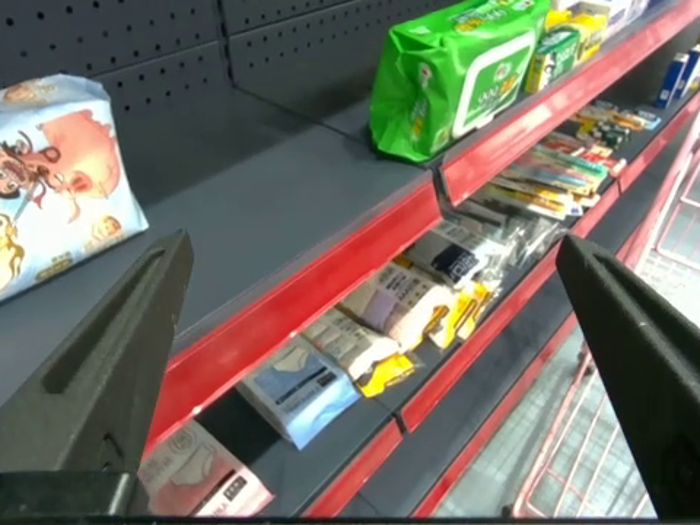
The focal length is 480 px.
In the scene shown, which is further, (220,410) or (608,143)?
(608,143)

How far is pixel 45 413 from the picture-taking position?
0.077 metres

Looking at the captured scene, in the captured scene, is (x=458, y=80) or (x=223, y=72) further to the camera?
(x=223, y=72)

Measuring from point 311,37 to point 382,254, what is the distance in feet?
1.329

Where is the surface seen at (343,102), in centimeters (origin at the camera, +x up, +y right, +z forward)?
(17.8, -0.8, 53.7)

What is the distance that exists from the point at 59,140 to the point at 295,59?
1.365 feet

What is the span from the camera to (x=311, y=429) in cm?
65.3

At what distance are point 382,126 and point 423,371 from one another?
1.451 feet

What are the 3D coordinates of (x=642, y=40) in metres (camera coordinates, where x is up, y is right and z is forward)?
(0.338, 0.443, 0.736)

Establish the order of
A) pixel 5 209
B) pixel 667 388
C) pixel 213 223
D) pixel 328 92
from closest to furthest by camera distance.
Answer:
pixel 667 388 < pixel 5 209 < pixel 213 223 < pixel 328 92

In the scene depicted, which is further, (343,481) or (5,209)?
(343,481)

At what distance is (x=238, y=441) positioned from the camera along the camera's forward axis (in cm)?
66.0

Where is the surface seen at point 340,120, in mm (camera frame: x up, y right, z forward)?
(148, -11, 501)

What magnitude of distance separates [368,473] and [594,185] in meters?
0.807

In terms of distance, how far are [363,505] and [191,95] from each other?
817mm

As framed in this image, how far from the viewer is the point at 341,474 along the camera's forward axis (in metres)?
0.635

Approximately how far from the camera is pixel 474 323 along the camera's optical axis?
79.7cm

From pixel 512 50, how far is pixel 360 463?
1.763ft

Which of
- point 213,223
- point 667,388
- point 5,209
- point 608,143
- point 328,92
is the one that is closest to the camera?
point 667,388

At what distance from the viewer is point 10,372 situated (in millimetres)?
269

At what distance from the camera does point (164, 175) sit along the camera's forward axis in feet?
1.395

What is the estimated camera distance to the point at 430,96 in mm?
391

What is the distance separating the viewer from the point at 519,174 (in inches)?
42.84
